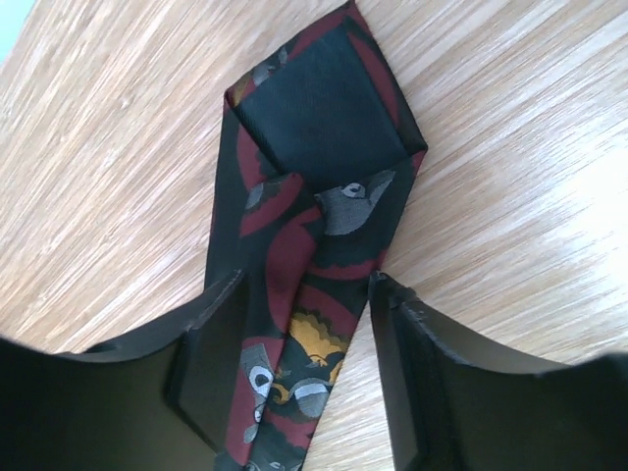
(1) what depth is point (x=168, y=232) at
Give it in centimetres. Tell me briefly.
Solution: The camera sees point (x=168, y=232) at a depth of 18.4 cm.
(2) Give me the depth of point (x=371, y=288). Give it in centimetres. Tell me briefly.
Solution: Point (x=371, y=288) lies at roughly 14.4 cm from the camera.
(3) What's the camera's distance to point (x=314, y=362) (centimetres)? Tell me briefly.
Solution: From the lens, point (x=314, y=362) is about 16.4 cm away.
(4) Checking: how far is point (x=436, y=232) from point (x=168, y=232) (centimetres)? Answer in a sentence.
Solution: Measured point to point, point (x=436, y=232) and point (x=168, y=232) are 12.3 cm apart.
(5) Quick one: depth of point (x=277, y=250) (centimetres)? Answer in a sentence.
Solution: In this image, the depth of point (x=277, y=250) is roughly 14.9 cm.
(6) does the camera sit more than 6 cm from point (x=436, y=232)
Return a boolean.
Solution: True
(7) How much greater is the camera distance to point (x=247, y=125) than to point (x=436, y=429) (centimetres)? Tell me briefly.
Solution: The extra depth of point (x=247, y=125) over point (x=436, y=429) is 7.1 cm.
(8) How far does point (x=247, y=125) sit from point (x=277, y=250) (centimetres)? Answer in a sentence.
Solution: The direct distance between point (x=277, y=250) and point (x=247, y=125) works out to 4.9 cm.
